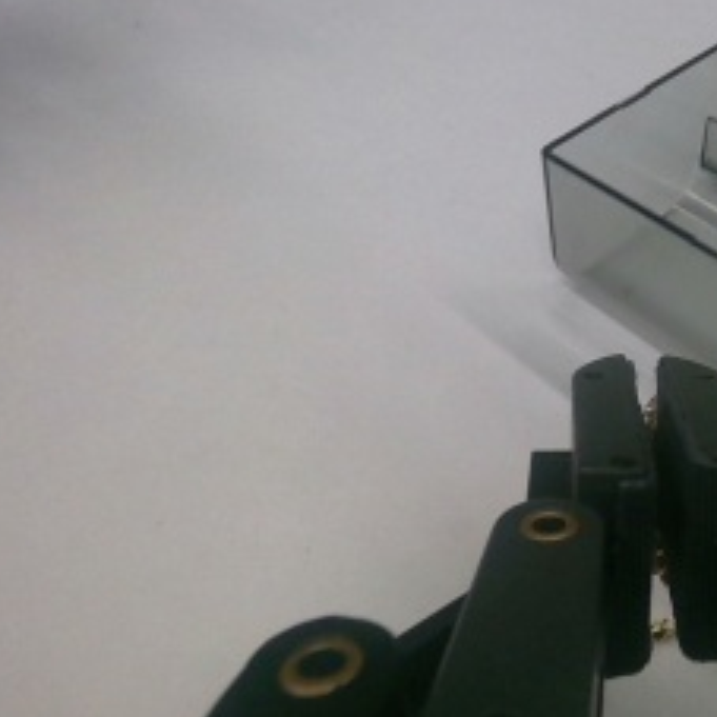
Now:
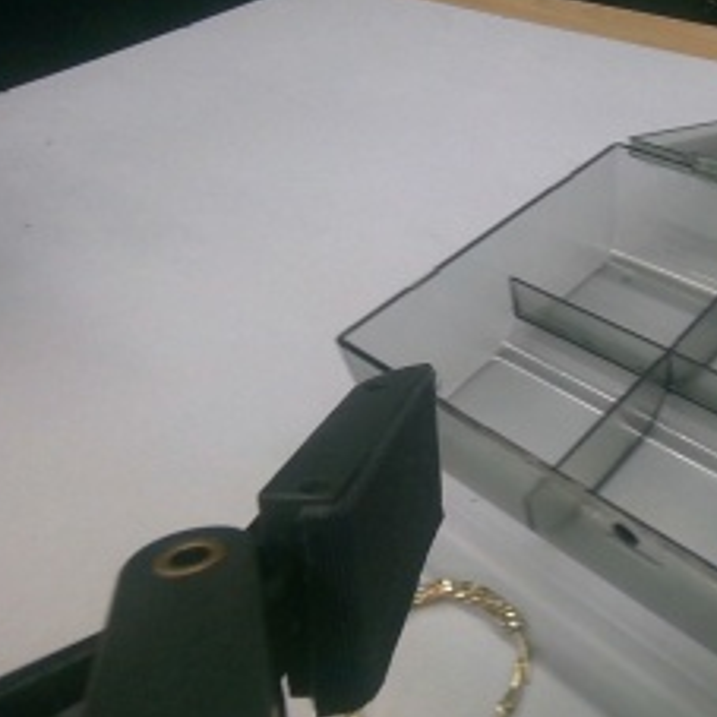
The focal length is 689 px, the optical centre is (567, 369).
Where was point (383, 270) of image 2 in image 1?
[535, 106]
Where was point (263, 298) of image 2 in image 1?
[403, 123]
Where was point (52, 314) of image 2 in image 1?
[172, 117]
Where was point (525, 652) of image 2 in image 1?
out of view
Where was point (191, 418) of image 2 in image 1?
[334, 239]
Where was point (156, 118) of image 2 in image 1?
out of view
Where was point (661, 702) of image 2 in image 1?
out of view
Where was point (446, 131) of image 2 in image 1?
out of view
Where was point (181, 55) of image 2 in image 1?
out of view
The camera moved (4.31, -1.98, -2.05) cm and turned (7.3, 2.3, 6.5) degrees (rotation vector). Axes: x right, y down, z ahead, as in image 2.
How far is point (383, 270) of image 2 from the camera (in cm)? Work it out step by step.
Same point in image 1: (535, 106)
Lens distortion: small
Corrected for the turn = (535, 106) rotated by (-7.3, -2.3, -6.5) degrees = (485, 208)
Parallax in x = 485 - 383 = 102 px
Pixels from centre = 485 - 567 = -82 px
Depth = (focal length · move right - pixels from centre · move ahead) / parallax = (689 · 4.31 - (-82) · (-2.05)) / 102 = (2969.59 - 168.1) / 102 = 2801.49 / 102 = 27.5 cm
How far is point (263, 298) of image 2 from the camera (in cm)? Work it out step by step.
Same point in image 1: (403, 123)
Lens distortion: small
Corrected for the turn = (403, 123) rotated by (-7.3, -2.3, -6.5) degrees = (358, 237)
Parallax in x = 358 - 263 = 95 px
Pixels from centre = 358 - 567 = -209 px
Depth = (focal length · move right - pixels from centre · move ahead) / parallax = (689 · 4.31 - (-209) · (-2.05)) / 95 = (2969.59 - 428.45) / 95 = 2541.14 / 95 = 26.7 cm
